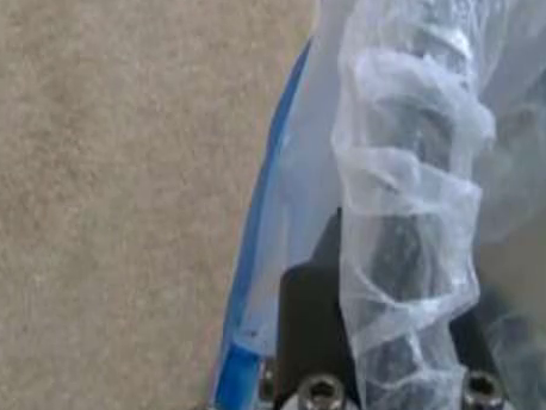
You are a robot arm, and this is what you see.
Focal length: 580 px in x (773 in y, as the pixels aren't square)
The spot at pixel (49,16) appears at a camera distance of 44.3 centimetres.
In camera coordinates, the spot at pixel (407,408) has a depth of 10.3 centimetres.
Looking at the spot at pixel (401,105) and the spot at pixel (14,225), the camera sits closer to the spot at pixel (401,105).
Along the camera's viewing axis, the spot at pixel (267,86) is 45.7 centimetres out.
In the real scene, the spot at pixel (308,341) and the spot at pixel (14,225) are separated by 33.8 centimetres, point to point.
